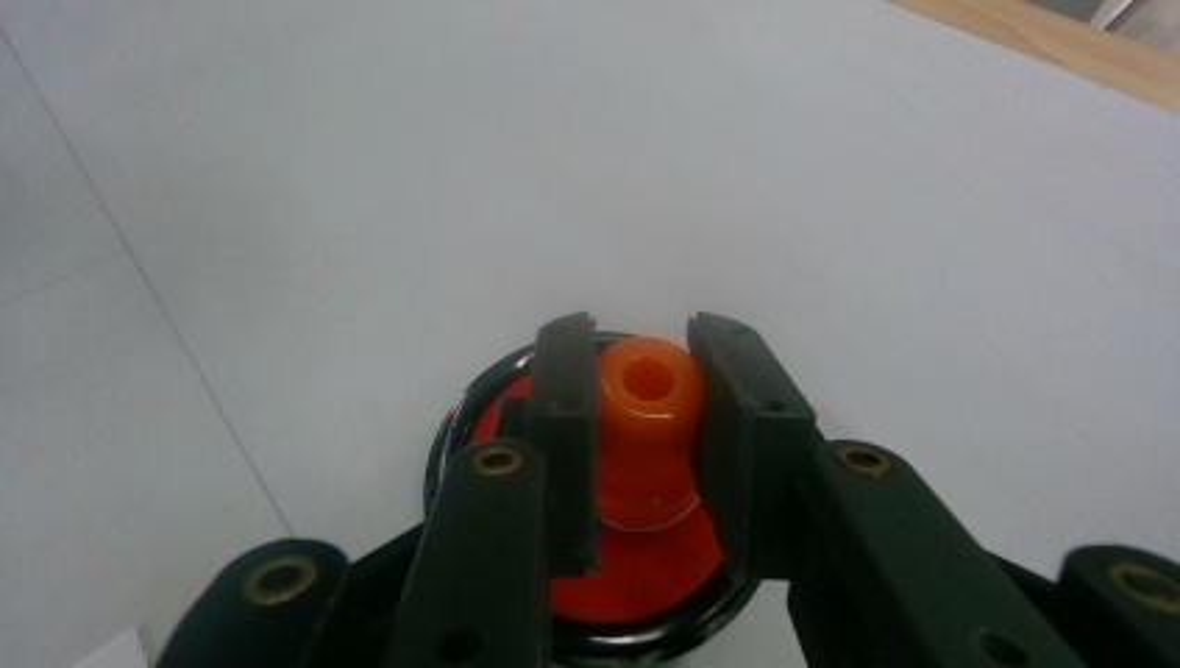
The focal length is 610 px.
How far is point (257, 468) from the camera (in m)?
0.130
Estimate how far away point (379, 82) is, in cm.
22.1
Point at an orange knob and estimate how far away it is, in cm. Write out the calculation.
Location: (649, 374)
Endpoints: (647, 530), (652, 338)
Size in pixels = √((652 - 647)² + (530 - 338)²) = 192 px
Actual size ≈ 3.0 cm
Distance from the camera = focal length · actual size / size in pixels = 610 · 3.0 / 192 = 9.5 cm
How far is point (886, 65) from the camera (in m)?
0.231
